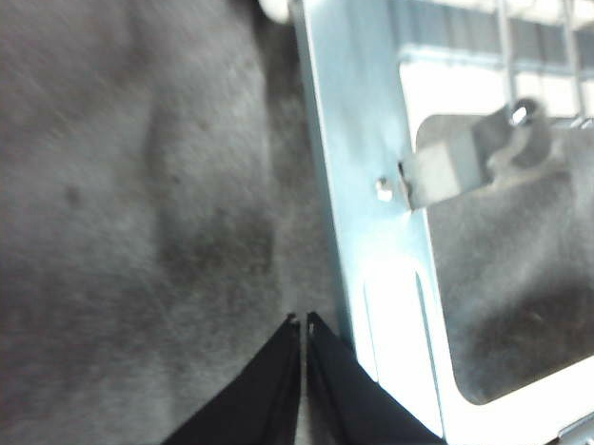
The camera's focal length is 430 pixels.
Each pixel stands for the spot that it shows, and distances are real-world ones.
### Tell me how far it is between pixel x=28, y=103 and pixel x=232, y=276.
approximately 7.4 centimetres

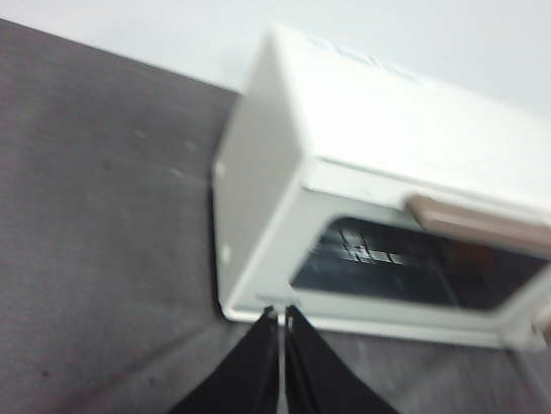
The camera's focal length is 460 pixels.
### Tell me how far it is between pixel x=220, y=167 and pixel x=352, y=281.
approximately 18.2 centimetres

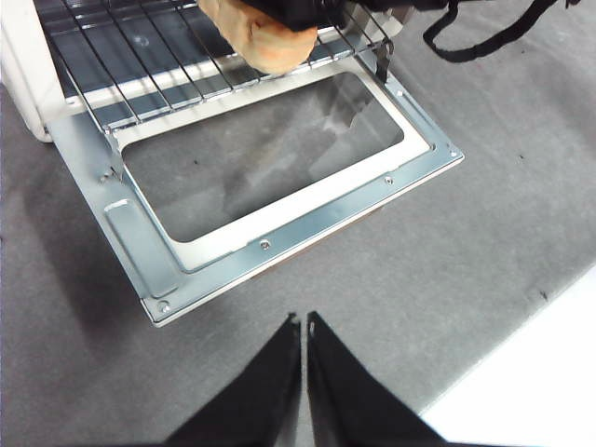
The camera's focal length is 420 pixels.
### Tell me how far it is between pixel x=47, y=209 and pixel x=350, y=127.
approximately 26.9 centimetres

